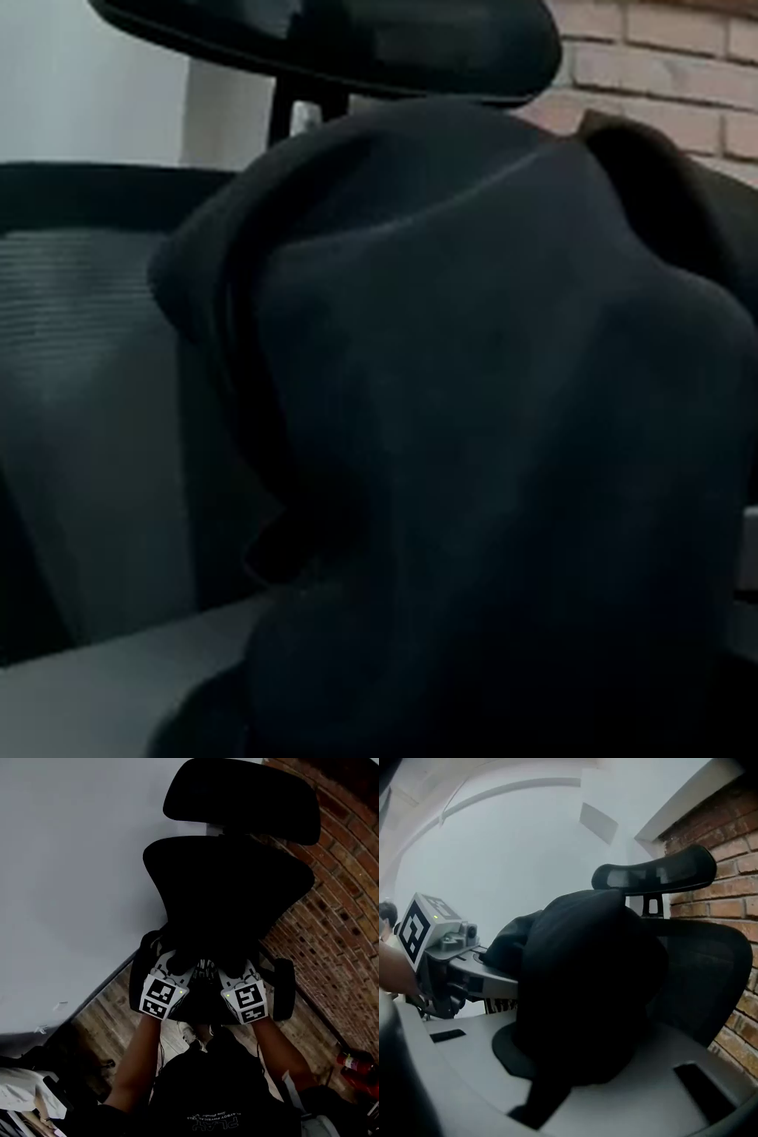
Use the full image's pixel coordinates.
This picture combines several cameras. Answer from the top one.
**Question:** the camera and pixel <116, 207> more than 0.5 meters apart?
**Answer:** No.

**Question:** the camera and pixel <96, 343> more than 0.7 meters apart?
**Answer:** No.

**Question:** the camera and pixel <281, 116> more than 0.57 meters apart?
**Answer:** No.

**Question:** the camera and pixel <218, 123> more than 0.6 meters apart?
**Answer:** No.

